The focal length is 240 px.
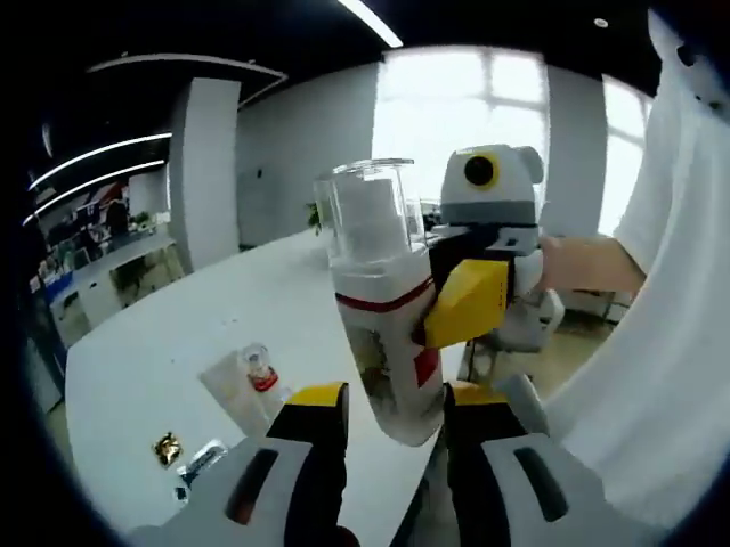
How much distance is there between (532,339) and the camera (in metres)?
1.138

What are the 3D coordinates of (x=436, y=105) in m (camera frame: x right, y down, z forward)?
(0.450, -1.653, 1.803)

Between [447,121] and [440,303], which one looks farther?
[447,121]

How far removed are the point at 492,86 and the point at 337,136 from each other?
5.513 ft

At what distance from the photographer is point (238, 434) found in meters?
0.282

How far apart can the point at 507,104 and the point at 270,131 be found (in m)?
2.767

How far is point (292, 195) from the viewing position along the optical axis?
8.690 feet

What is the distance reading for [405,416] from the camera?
8.5 centimetres

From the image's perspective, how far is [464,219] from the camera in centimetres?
17.7

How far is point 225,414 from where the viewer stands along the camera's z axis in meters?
0.312

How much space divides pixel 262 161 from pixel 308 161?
2.610 feet

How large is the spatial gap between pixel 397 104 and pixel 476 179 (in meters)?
2.429

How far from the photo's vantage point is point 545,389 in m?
1.211

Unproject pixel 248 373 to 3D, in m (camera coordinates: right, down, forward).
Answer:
(-0.172, 0.113, 0.245)

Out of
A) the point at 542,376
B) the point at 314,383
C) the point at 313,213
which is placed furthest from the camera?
the point at 542,376

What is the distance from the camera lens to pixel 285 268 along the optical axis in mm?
946

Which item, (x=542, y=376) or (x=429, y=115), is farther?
(x=429, y=115)
